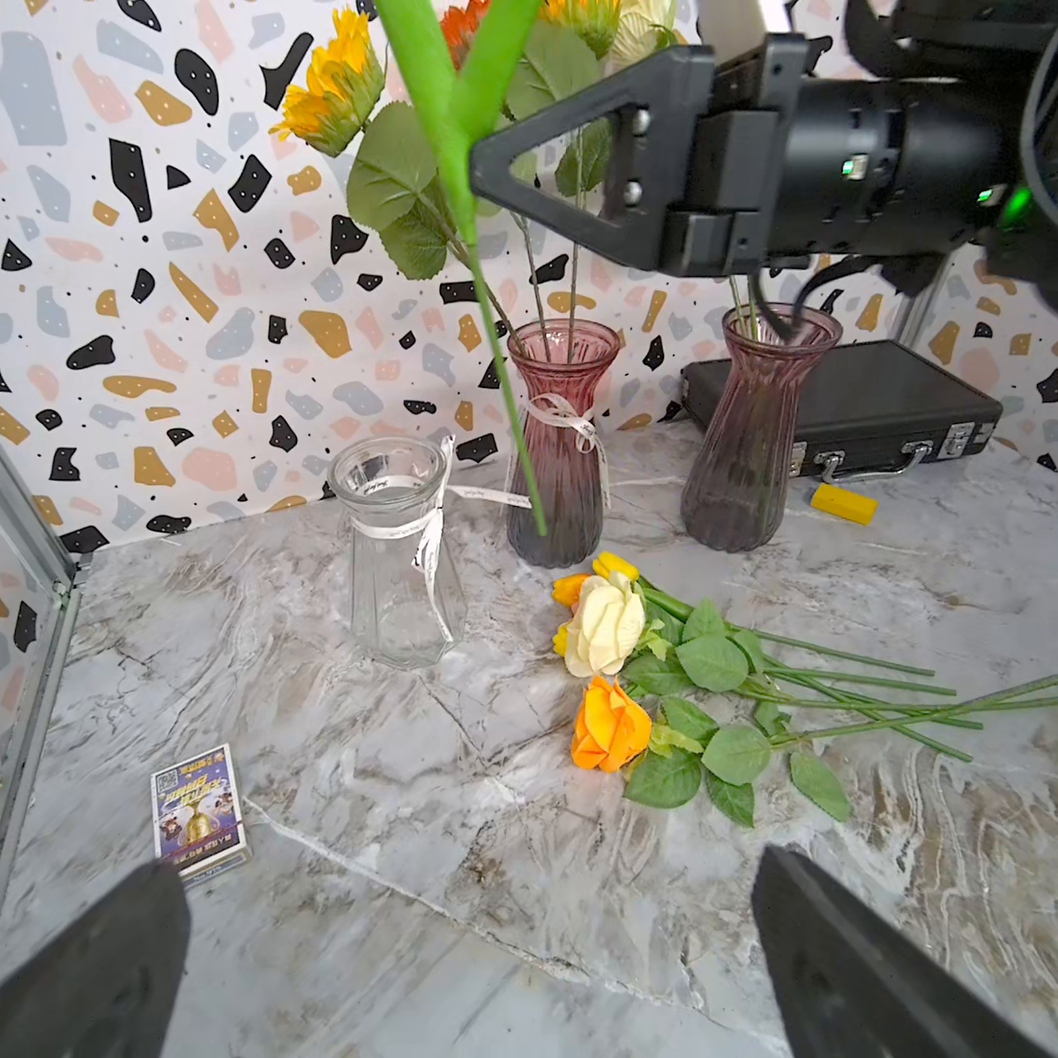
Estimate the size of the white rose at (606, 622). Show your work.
Physical size ≈ 8.6 cm
Edges: (588, 678), (623, 575)
Apparent size = √((623 - 588)² + (678 - 575)²) = 109 px
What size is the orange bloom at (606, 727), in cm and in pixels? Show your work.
Physical size ≈ 5.6 cm
Edges: (576, 717), (647, 741)
Apparent size = √((647 - 576)² + (741 - 717)²) = 75 px
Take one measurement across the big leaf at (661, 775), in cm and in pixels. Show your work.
Physical size ≈ 4.9 cm
Edges: (635, 767), (698, 788)
Apparent size = √((698 - 635)² + (788 - 767)²) = 66 px
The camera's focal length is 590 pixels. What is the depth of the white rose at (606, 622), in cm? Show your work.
Depth = focal length × physical size / apparent size = 590 × 8.6 / 109 = 46.6 cm
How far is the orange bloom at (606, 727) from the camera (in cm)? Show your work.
Depth = focal length × physical size / apparent size = 590 × 5.6 / 75 = 44.1 cm
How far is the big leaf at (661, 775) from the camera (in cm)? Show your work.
Depth = focal length × physical size / apparent size = 590 × 4.9 / 66 = 43.8 cm
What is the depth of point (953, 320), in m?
0.844
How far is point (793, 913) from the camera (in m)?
0.084
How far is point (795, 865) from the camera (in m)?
0.086
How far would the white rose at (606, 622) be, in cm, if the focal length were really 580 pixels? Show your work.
Depth = focal length × physical size / apparent size = 580 × 8.6 / 109 = 45.8 cm
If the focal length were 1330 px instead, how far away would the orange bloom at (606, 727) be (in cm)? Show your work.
Depth = focal length × physical size / apparent size = 1330 × 5.6 / 75 = 99.3 cm
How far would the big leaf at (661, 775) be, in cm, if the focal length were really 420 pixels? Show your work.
Depth = focal length × physical size / apparent size = 420 × 4.9 / 66 = 31.2 cm
